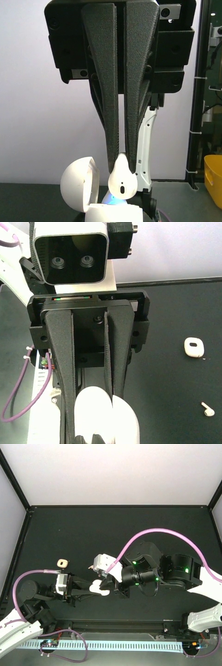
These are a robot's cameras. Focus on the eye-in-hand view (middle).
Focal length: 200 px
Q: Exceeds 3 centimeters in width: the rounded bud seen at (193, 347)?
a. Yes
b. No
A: a. Yes
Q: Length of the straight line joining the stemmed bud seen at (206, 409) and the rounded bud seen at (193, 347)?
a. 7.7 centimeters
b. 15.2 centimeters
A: b. 15.2 centimeters
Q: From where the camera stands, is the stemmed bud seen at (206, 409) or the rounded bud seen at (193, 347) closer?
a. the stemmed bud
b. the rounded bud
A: a. the stemmed bud
